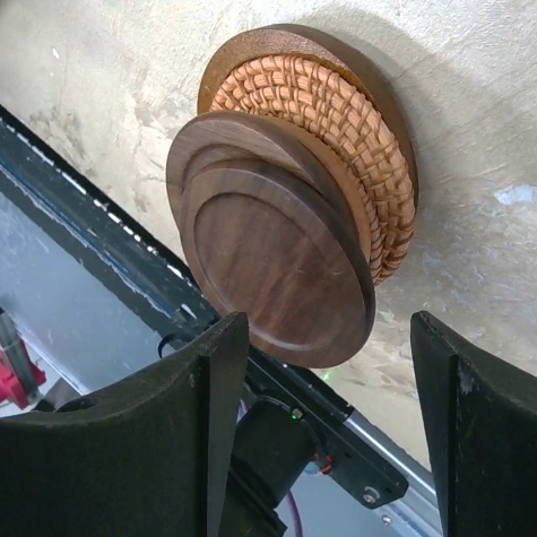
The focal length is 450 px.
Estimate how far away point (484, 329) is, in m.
0.216
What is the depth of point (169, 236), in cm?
33.5
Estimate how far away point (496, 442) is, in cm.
7.0
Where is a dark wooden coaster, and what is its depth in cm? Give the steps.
Pixel: (270, 251)
Opposite edges: (206, 169), (349, 358)
Size in pixels = √((349 − 206)² + (358 − 169)²) = 237 px
Actual size ≈ 8.6 cm
Depth = focal length × actual size / size in pixels = 450 × 8.6 / 237 = 16.3 cm
